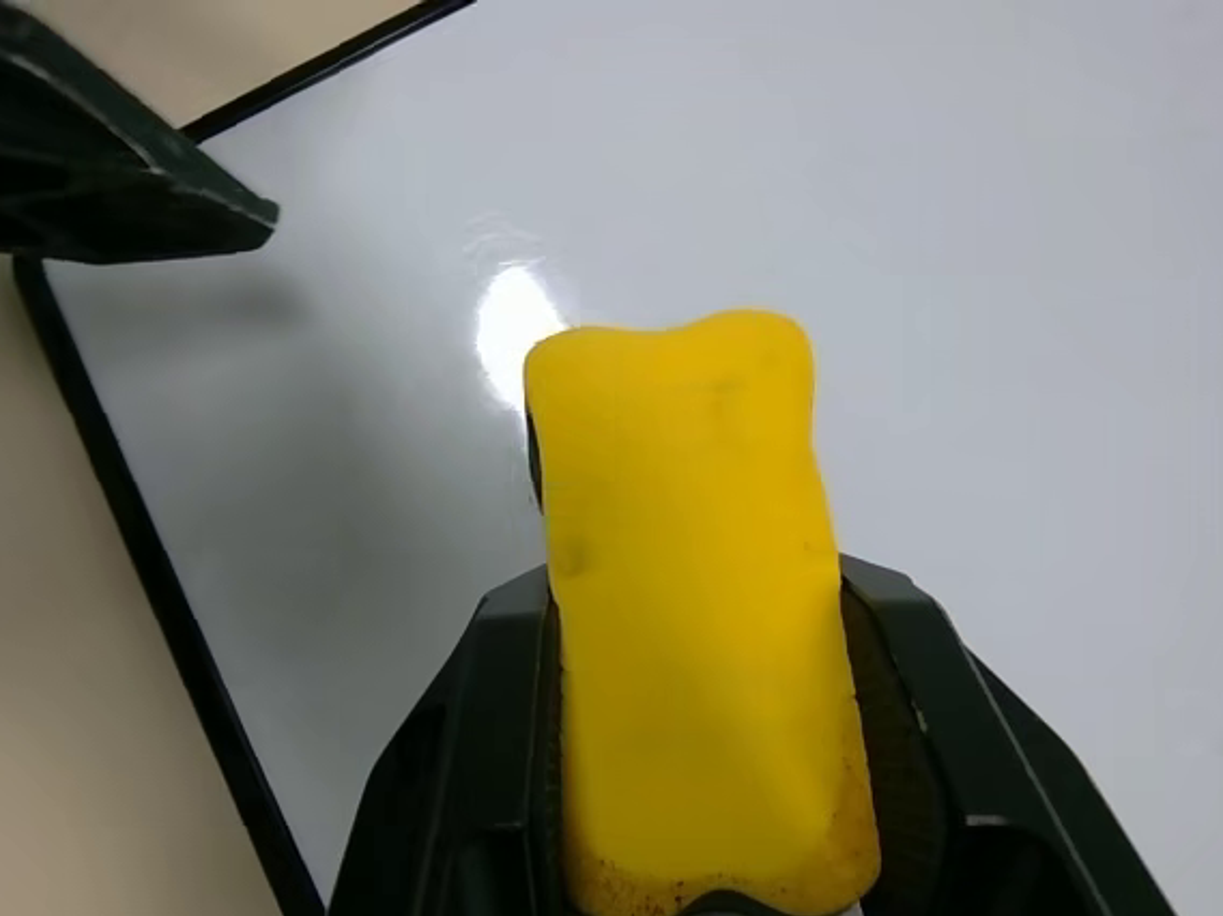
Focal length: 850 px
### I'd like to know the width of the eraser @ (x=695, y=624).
~27 millimeters

